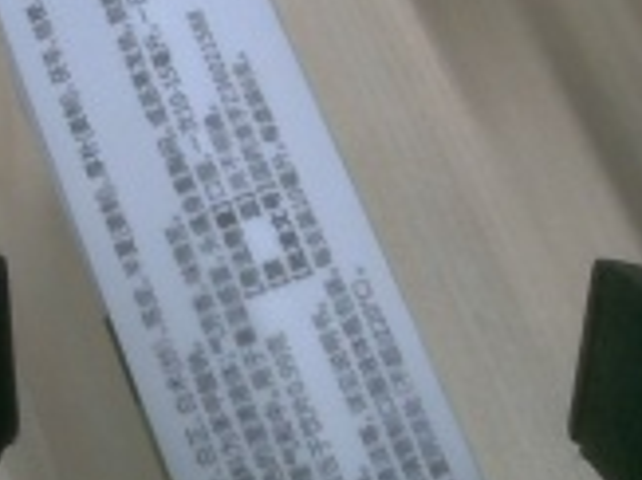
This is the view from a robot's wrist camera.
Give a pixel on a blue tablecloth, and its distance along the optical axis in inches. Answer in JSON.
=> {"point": null, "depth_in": null}
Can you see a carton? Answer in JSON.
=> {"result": true}
